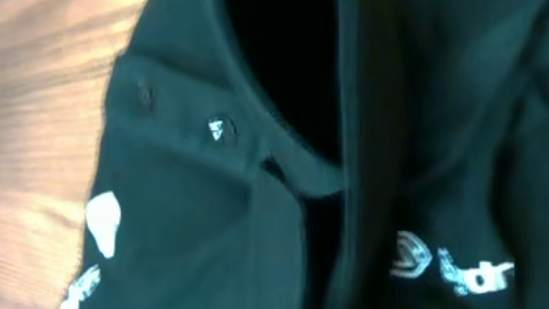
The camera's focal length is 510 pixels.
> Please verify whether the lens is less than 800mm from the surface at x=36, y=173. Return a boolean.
True
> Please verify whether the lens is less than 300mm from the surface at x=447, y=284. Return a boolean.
True
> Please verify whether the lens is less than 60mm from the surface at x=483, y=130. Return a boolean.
False
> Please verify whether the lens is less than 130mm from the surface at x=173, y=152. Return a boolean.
False
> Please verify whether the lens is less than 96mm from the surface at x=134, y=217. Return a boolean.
False
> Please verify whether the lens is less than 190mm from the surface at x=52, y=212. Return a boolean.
False
